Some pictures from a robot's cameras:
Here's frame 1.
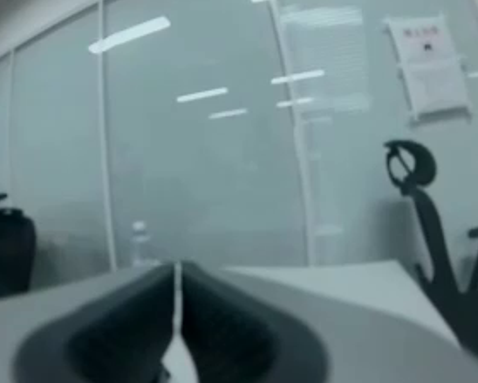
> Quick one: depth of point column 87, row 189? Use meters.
About 1.40 m
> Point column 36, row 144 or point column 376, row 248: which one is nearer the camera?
Point column 376, row 248
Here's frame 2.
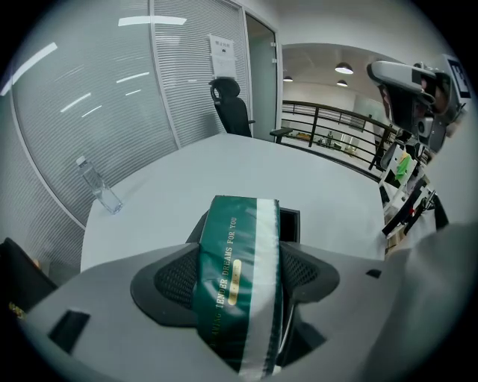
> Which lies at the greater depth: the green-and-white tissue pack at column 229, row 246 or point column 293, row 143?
Point column 293, row 143
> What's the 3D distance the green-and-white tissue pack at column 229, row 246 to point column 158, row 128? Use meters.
About 1.01 m
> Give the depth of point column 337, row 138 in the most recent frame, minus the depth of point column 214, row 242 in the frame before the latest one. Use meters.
0.58 m
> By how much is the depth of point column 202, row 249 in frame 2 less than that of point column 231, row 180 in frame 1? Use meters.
1.16 m
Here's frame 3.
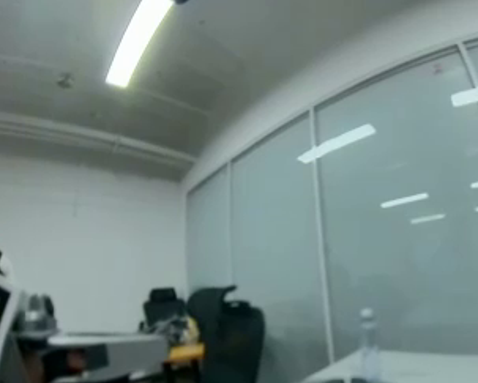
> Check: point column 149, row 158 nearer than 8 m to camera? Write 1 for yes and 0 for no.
1
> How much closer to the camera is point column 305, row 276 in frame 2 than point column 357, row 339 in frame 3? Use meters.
0.97 m
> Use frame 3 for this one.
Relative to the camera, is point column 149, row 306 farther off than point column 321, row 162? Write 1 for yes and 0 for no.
1
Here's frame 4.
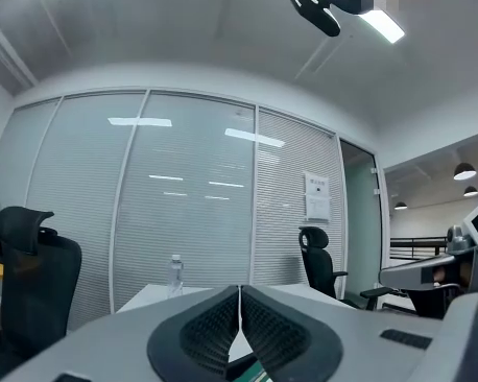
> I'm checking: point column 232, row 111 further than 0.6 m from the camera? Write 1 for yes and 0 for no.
1
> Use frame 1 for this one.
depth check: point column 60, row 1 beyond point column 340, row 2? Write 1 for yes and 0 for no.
1
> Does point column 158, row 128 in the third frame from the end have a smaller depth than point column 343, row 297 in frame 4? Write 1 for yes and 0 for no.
1
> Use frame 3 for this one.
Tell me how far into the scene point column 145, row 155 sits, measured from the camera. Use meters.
About 3.30 m
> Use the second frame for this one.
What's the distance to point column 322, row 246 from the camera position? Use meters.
About 0.19 m
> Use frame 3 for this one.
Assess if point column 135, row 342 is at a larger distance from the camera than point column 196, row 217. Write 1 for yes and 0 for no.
0
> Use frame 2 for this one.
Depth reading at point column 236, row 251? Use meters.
About 0.08 m
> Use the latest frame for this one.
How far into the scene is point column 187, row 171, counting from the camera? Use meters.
About 1.21 m
